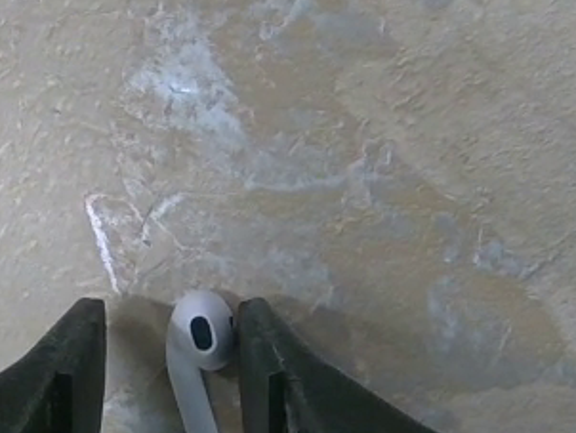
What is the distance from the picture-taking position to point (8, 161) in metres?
0.155

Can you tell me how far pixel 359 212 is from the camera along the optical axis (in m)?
0.153

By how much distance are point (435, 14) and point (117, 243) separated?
0.258 ft

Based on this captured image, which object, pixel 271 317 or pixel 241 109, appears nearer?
pixel 271 317

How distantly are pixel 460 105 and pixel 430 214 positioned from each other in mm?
22

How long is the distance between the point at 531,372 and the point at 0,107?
4.77 inches

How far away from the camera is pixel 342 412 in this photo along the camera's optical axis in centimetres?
9.0

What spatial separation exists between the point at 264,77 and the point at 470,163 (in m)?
0.044

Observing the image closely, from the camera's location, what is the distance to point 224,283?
0.505 ft

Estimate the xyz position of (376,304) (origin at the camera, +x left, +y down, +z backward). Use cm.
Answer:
(-1.7, 1.8, -15.3)

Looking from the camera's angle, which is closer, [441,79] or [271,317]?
[271,317]

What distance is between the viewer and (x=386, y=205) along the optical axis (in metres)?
0.153

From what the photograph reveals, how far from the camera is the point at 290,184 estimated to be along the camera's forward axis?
154 mm

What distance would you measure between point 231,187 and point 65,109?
3.9 cm

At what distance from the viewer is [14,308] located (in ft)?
0.508

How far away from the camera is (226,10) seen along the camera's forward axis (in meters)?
0.155

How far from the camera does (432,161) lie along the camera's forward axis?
15.3cm

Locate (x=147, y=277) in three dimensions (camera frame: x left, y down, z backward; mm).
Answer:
(29, 13, -154)

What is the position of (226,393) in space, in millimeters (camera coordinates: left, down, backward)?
(13, 37, -154)

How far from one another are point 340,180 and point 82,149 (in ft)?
0.177

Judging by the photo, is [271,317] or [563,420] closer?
[271,317]
